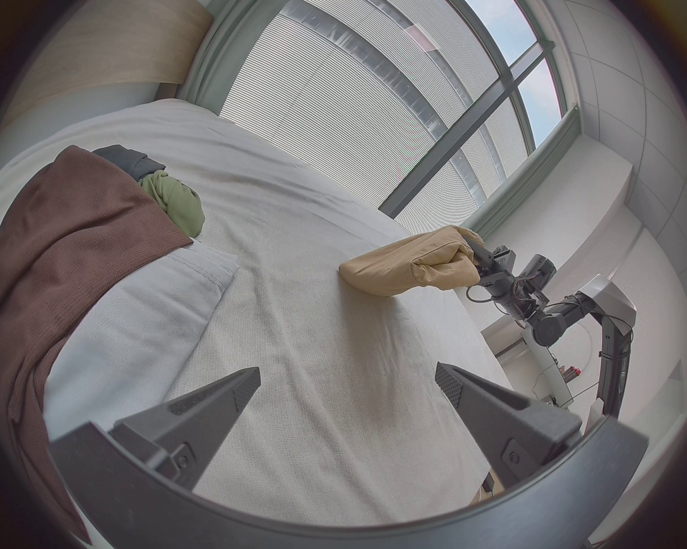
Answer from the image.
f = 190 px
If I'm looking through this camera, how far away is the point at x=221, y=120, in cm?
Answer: 64.0 cm or so.
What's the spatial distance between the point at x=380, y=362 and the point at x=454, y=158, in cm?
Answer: Around 159.3 cm, point to point.
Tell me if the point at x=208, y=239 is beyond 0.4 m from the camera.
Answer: No.
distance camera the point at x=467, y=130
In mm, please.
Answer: Looks like 1004 mm.
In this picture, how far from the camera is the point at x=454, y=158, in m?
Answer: The depth is 1.190 m.
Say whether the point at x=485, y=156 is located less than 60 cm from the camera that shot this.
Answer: No.
